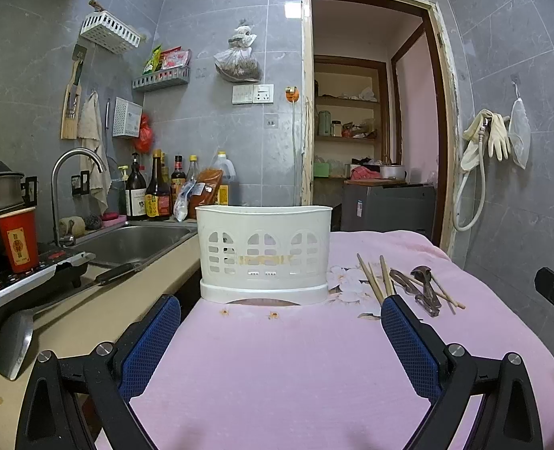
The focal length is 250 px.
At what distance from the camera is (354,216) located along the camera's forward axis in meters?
1.546

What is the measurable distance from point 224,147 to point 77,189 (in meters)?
0.607

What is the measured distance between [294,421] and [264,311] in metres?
0.174

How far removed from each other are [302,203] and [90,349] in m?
0.911

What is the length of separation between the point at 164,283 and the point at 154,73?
936 mm

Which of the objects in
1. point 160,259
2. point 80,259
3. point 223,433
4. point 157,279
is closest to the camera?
point 223,433

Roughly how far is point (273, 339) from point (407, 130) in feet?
6.735

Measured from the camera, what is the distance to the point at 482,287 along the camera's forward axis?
31.5cm

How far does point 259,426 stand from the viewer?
0.444ft

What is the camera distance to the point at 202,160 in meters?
0.989

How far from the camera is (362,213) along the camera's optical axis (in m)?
1.399

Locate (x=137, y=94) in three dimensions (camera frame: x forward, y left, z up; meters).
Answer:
(0.881, 0.645, 0.604)

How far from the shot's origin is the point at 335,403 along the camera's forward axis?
0.513 ft

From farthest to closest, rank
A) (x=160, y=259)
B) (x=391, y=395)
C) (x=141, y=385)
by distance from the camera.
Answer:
(x=160, y=259), (x=391, y=395), (x=141, y=385)

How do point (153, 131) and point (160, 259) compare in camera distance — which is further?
point (153, 131)

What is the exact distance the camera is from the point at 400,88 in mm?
1741

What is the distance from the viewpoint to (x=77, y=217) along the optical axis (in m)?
0.595

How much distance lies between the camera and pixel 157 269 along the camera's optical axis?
41.5cm

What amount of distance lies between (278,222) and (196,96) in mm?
912

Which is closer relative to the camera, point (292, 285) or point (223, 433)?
point (223, 433)

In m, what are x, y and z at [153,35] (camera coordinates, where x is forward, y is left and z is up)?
(0.856, 0.634, 0.974)

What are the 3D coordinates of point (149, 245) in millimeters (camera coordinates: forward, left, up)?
(781, 448, -72)

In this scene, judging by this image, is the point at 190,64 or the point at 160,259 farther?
the point at 190,64
